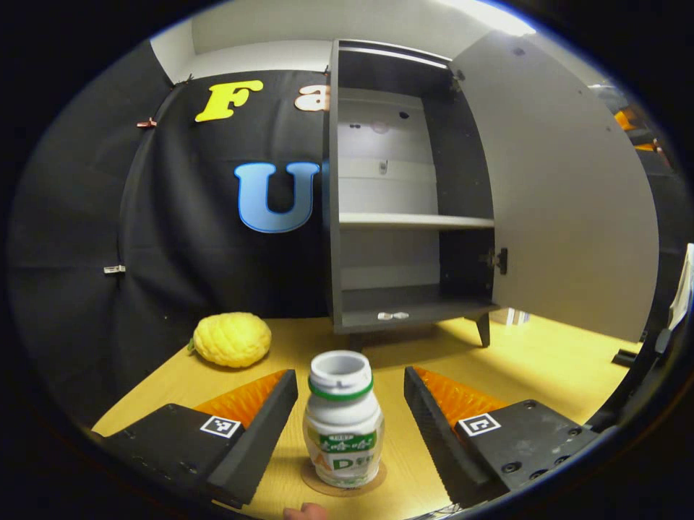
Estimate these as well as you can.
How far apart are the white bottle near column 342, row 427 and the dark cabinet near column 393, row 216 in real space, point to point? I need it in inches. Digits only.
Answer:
14.0
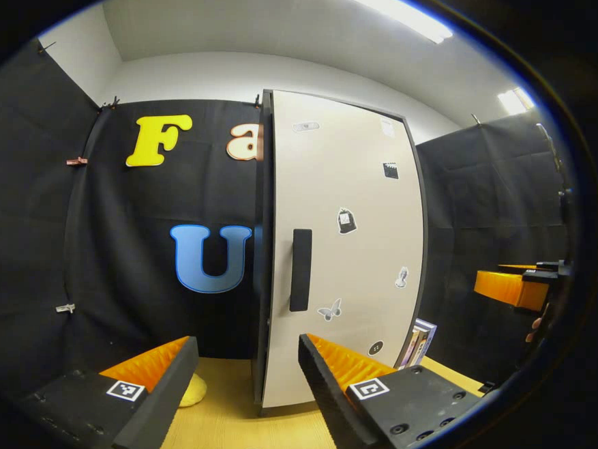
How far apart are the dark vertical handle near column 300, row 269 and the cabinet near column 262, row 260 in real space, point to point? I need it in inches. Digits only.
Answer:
2.9
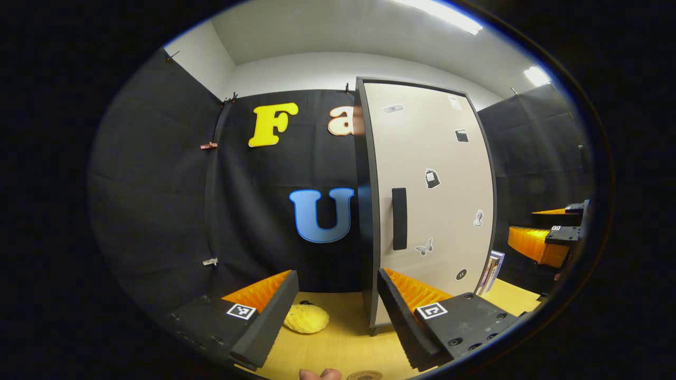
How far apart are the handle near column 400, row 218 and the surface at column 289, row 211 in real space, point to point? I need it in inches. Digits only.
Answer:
24.7
